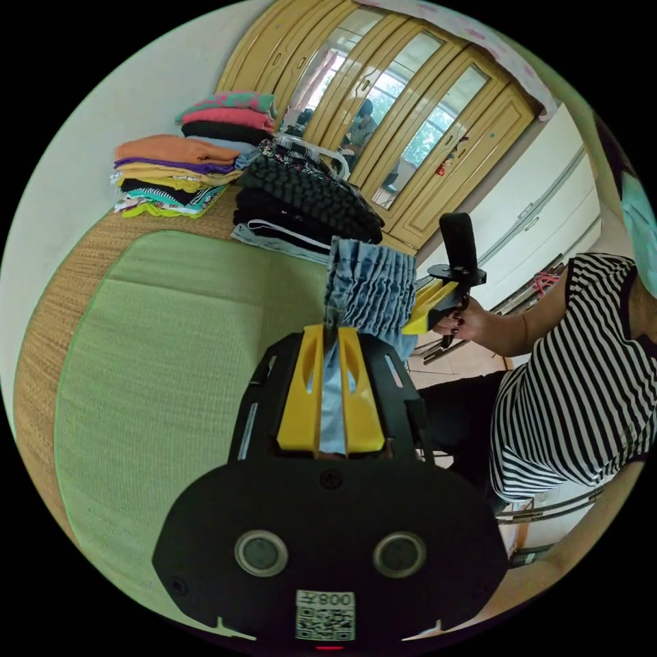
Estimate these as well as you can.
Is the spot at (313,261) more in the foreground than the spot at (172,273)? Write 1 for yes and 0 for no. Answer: 0
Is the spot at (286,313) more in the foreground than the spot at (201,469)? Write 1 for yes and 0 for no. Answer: 0
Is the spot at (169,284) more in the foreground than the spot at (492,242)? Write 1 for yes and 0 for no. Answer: 1
